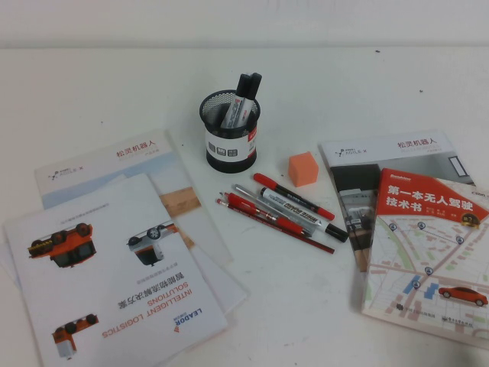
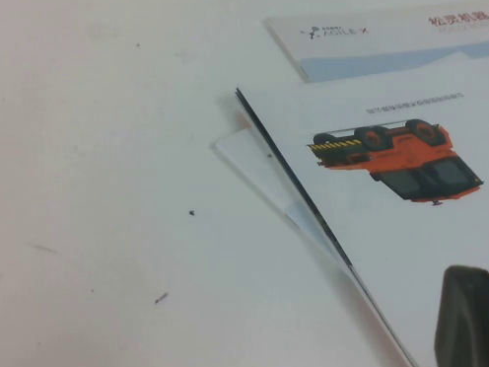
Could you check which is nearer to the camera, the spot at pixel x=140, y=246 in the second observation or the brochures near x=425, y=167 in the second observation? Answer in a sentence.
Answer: Of the brochures near x=425, y=167 in the second observation and the spot at pixel x=140, y=246 in the second observation, the one nearer the lens is the spot at pixel x=140, y=246 in the second observation.
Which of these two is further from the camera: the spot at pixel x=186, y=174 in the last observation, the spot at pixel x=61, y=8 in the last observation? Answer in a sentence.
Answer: Of the spot at pixel x=186, y=174 in the last observation and the spot at pixel x=61, y=8 in the last observation, the one with the larger depth is the spot at pixel x=61, y=8 in the last observation.
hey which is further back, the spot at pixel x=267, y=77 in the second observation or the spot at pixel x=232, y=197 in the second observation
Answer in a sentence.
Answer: Given the spot at pixel x=267, y=77 in the second observation and the spot at pixel x=232, y=197 in the second observation, the farther one from the lens is the spot at pixel x=267, y=77 in the second observation.
